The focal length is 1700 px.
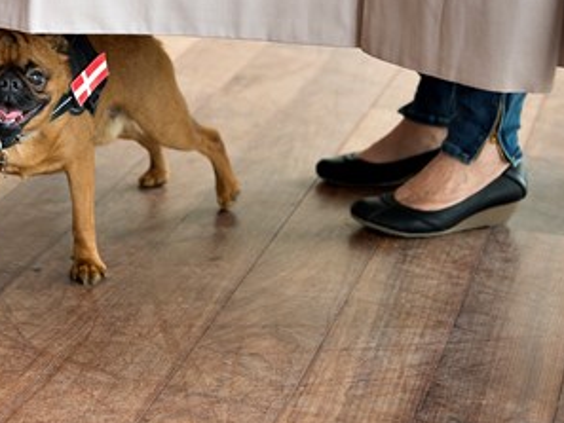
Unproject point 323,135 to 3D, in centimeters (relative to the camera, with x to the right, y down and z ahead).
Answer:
(7, -12, 272)

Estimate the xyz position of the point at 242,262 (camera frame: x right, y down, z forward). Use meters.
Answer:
(-0.05, 0.07, 2.20)

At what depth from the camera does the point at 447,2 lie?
166cm

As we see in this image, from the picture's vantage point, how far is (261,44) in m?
3.20

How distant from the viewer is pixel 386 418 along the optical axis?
5.91ft

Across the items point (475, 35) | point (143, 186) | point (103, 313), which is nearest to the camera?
point (475, 35)

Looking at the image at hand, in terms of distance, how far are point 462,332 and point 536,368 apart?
0.38ft

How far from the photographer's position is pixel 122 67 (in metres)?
2.13

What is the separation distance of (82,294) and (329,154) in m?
0.67

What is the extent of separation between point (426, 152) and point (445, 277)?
38 cm

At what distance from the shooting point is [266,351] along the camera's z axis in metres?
1.94

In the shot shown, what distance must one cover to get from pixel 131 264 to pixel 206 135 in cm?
24

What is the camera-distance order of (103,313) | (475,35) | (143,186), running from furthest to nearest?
1. (143,186)
2. (103,313)
3. (475,35)

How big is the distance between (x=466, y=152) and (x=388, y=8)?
630mm

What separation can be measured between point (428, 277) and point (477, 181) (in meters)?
0.21

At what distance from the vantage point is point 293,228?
2329mm

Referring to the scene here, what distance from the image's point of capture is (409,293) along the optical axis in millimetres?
2126

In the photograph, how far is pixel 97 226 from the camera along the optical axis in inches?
90.8

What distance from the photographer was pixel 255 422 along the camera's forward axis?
177 centimetres

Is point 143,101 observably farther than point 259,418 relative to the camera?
Yes

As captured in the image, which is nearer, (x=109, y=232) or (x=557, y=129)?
(x=109, y=232)

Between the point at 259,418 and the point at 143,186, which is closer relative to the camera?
the point at 259,418

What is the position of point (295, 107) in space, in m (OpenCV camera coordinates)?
(0.02, -0.17, 2.85)
